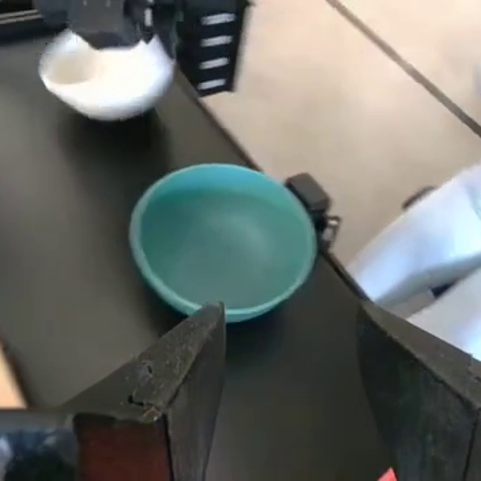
**Question:** Closer to the jaws, the pale blue bowl at x=223, y=238 or is it the white bowl at x=122, y=84?
Options: the white bowl | the pale blue bowl
**Answer:** the pale blue bowl

